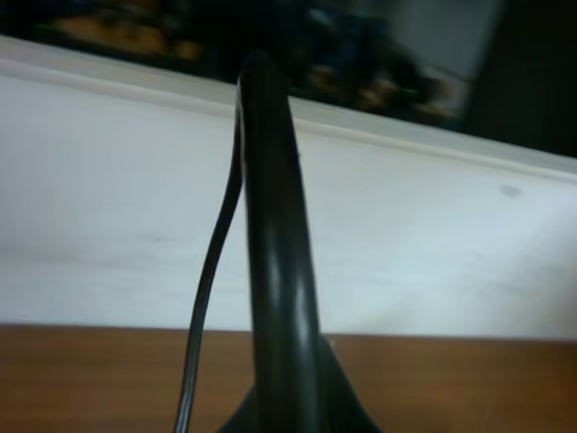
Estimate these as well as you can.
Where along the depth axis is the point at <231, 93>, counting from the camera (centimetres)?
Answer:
Maybe 49.9 cm.
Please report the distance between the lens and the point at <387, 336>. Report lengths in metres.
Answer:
The depth is 0.742 m.
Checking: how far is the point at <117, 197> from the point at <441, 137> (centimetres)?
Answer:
Around 46.5 cm.
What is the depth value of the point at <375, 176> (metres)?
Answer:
0.558 m.
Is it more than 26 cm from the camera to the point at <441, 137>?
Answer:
Yes.
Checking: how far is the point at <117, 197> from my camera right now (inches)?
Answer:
The camera is 20.5 in from the point at <117, 197>.
